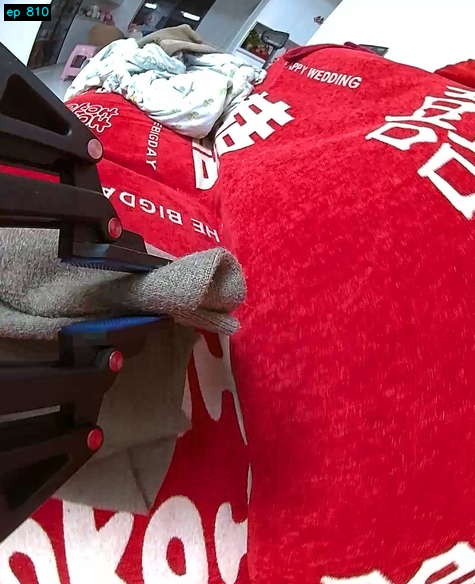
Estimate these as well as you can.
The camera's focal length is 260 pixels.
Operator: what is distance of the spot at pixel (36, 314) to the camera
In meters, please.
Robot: I'd say 0.087m.
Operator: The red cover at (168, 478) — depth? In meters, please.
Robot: That's 0.179m.
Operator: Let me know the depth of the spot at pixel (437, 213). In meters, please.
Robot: Depth: 0.165m.
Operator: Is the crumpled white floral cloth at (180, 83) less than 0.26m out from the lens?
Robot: no
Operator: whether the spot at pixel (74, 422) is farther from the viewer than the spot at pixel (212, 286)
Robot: no
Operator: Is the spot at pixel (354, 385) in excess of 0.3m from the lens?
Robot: no
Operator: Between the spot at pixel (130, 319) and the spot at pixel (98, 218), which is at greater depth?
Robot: It's the spot at pixel (130, 319).
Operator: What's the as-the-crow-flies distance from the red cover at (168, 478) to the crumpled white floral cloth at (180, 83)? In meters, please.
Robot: I'd say 0.906m.
